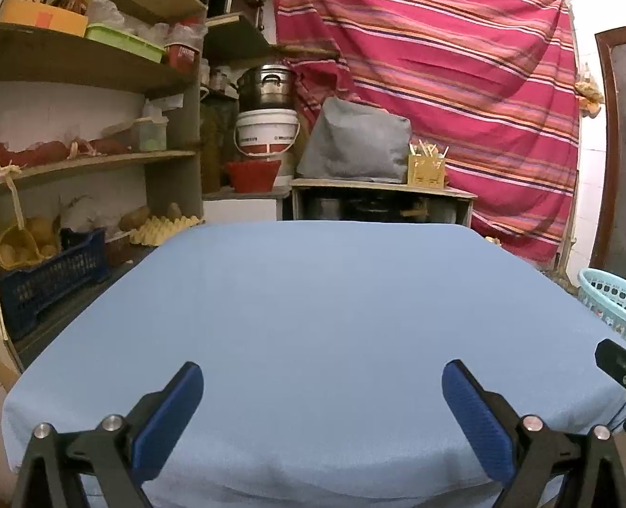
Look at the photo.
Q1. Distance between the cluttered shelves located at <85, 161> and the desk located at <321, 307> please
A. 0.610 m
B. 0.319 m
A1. A

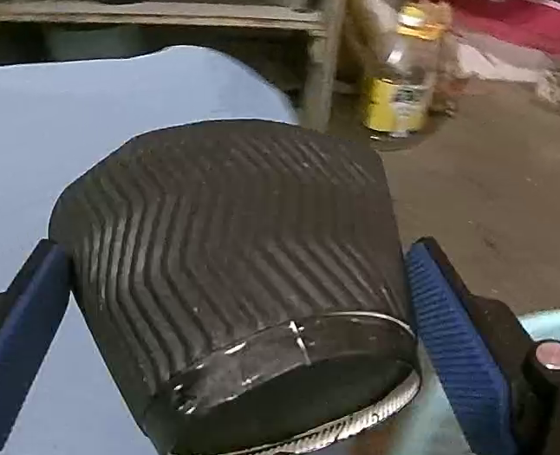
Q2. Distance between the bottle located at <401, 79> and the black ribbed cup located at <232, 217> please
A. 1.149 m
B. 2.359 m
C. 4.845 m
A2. A

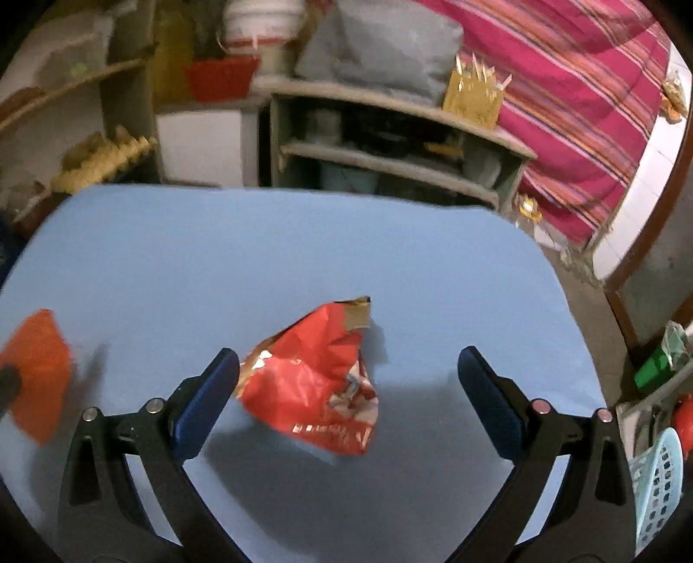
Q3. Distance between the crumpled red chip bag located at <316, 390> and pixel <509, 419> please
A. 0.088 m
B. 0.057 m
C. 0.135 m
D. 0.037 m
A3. A

